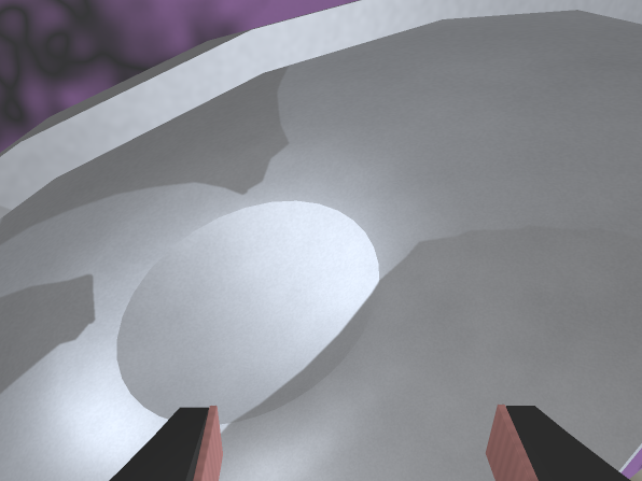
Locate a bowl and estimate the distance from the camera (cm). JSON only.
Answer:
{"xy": [332, 249], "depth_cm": 13.6}

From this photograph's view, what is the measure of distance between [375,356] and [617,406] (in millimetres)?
70

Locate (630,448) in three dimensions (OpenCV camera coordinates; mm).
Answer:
(86, 58, 142)

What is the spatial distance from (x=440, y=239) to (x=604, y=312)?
47mm

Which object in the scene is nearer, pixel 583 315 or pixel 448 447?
pixel 583 315

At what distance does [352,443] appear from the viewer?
0.171m

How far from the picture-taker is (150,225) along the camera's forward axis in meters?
0.105

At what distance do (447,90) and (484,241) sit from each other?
2.43 inches

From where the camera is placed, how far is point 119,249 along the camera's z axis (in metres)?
0.104

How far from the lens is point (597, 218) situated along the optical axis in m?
0.120

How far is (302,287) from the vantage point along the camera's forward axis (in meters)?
0.138

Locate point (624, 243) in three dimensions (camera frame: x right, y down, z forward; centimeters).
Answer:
(7.2, 0.1, 12.1)

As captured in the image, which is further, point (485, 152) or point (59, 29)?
point (485, 152)

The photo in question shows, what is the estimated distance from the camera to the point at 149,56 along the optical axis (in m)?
0.094

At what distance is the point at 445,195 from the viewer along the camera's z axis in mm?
131

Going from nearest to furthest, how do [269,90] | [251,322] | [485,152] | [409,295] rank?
[269,90] → [485,152] → [251,322] → [409,295]

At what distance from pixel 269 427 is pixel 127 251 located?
0.084 meters

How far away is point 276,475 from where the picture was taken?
16.3 centimetres
